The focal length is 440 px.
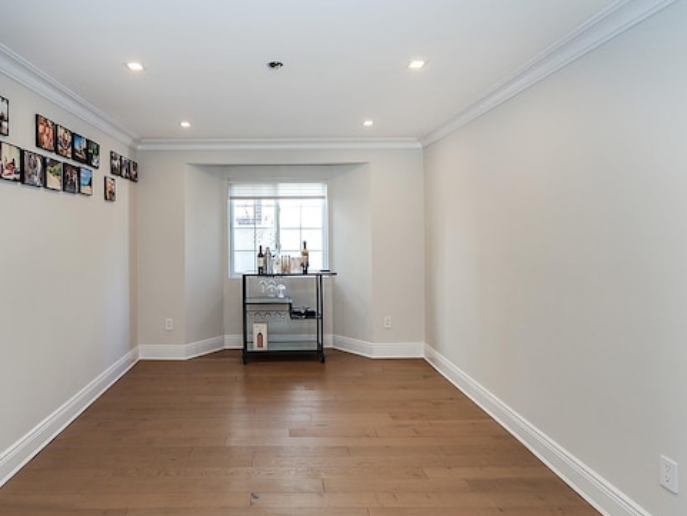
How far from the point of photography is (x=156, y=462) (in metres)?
2.47

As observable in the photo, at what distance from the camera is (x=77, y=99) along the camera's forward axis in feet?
10.1

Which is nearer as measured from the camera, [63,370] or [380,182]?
[63,370]

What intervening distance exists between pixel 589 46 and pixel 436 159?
2130 millimetres

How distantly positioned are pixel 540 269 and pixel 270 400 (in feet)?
7.30

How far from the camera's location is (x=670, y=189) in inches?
74.2

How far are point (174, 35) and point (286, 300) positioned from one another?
11.0 feet

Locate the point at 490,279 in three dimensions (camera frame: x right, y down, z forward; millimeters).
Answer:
(1087, 164, 3385)

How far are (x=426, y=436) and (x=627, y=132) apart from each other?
6.83 feet

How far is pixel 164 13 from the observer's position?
6.61 feet

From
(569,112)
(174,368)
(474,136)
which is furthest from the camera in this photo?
(174,368)

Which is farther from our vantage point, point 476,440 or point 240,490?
point 476,440

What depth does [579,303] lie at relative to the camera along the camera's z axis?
2413mm

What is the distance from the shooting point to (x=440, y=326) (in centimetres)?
445

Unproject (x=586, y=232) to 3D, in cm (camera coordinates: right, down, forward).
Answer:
(122, -13, 235)

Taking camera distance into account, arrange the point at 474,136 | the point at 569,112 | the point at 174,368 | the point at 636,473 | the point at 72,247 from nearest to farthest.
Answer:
the point at 636,473, the point at 569,112, the point at 72,247, the point at 474,136, the point at 174,368

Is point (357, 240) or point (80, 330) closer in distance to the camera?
point (80, 330)

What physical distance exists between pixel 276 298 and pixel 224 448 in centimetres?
260

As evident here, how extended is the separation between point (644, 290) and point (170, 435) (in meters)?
2.80

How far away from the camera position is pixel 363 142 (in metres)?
4.71

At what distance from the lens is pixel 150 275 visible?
14.8ft

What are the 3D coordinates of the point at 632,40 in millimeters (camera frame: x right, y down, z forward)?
(1273, -964, 2095)

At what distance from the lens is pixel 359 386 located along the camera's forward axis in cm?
392
